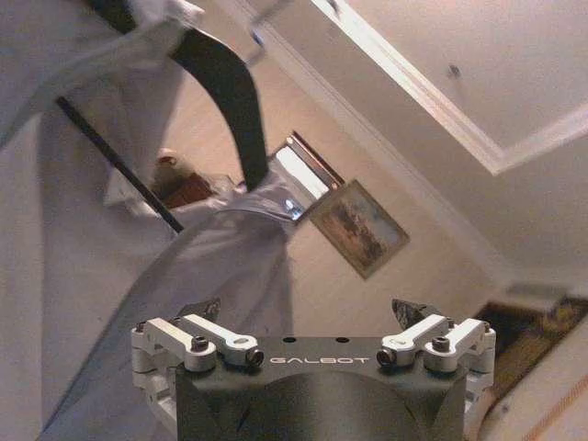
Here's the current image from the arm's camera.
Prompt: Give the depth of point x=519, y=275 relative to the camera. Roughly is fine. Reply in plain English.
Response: Point x=519, y=275 has a depth from the camera of 3.39 m.

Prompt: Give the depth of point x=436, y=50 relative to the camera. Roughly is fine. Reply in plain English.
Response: Point x=436, y=50 has a depth from the camera of 2.38 m.

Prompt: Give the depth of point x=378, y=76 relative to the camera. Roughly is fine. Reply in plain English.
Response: Point x=378, y=76 has a depth from the camera of 2.93 m.

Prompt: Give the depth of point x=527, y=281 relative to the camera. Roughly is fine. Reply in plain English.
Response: Point x=527, y=281 has a depth from the camera of 3.23 m.

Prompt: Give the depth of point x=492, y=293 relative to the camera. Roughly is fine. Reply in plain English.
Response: Point x=492, y=293 has a depth from the camera of 3.52 m.

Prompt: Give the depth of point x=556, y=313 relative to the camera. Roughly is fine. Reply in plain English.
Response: Point x=556, y=313 has a depth from the camera of 2.51 m.

